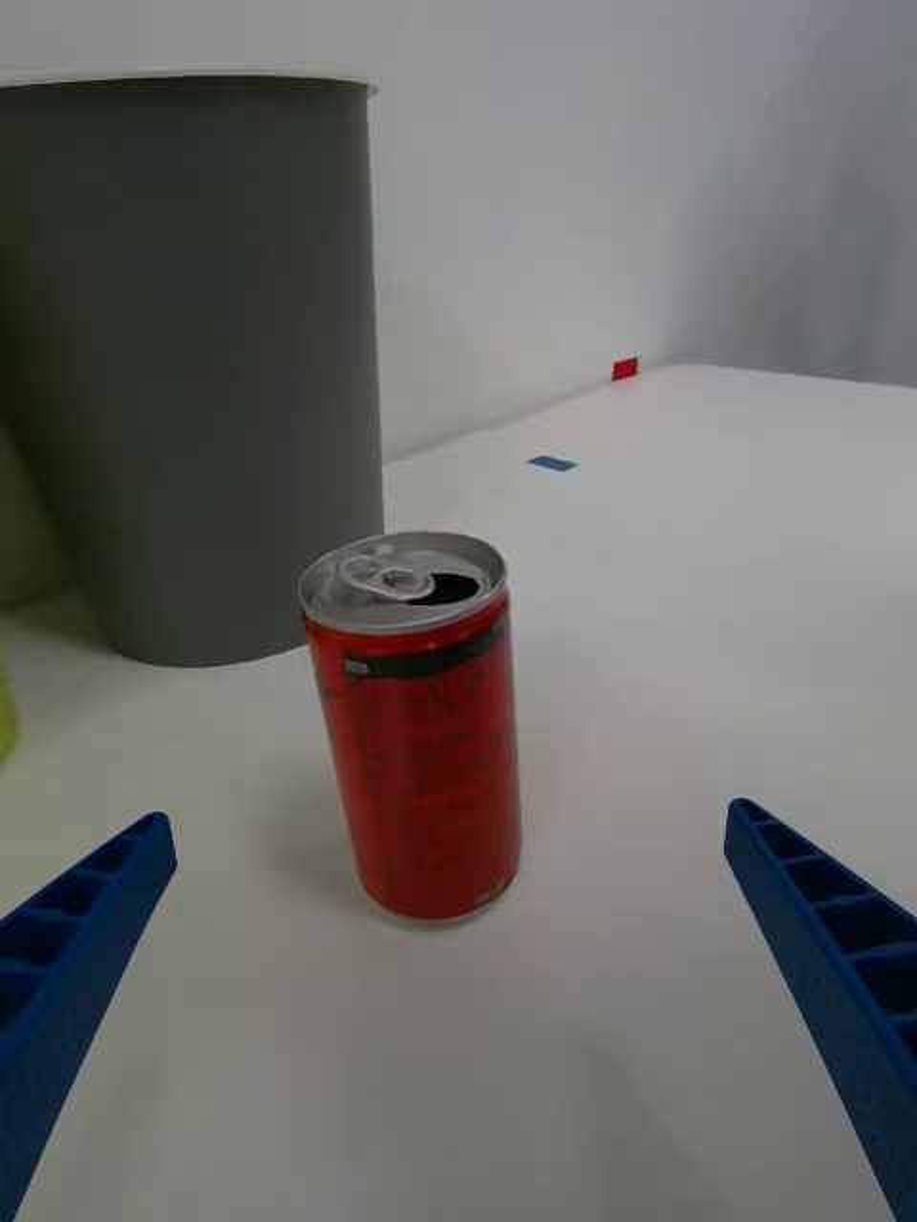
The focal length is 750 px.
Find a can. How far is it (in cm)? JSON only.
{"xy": [421, 726], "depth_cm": 18.0}
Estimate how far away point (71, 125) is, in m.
0.230
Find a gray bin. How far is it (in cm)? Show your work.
Pixel: (190, 363)
Edges: (177, 76), (199, 666)
Size in the image = sqrt((199 - 177)^2 + (666 - 76)^2) = 590 px
Physical size: about 23.1 cm
Depth = focal length * physical size / size in the image = 750 * 23.1 / 590 = 29.4 cm
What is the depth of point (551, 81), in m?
0.584
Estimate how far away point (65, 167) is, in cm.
23.7
